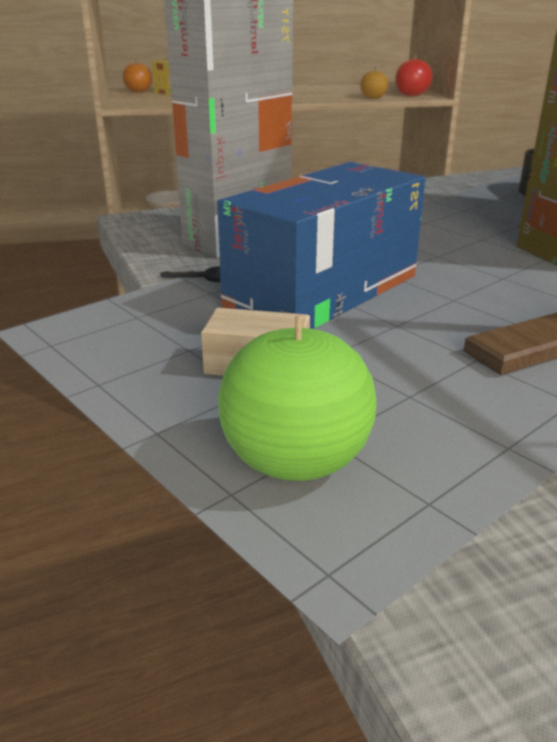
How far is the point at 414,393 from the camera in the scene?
0.344m

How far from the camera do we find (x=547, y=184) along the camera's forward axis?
486mm

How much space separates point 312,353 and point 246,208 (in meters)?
0.154

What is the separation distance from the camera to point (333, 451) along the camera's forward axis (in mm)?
257

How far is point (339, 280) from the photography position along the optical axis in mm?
408

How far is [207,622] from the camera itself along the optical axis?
1.325 meters

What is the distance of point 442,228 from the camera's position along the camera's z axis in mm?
569

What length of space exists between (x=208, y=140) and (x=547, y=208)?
25.0cm

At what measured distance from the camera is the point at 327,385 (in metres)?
0.252

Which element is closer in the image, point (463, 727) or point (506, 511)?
point (463, 727)

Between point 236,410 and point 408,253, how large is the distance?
0.246 metres

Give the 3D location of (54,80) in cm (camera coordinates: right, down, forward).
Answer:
(-96.6, -125.3, 289.2)

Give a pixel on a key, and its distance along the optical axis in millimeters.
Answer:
(207, 274), 473 millimeters

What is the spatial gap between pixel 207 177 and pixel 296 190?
0.096 m

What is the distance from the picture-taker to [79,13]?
278.5cm

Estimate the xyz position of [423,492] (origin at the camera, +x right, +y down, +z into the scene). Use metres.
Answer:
(0.060, 0.050, 0.278)

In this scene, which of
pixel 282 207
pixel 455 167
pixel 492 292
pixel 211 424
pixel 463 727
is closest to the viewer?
pixel 463 727

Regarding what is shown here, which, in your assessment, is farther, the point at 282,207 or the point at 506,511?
the point at 282,207
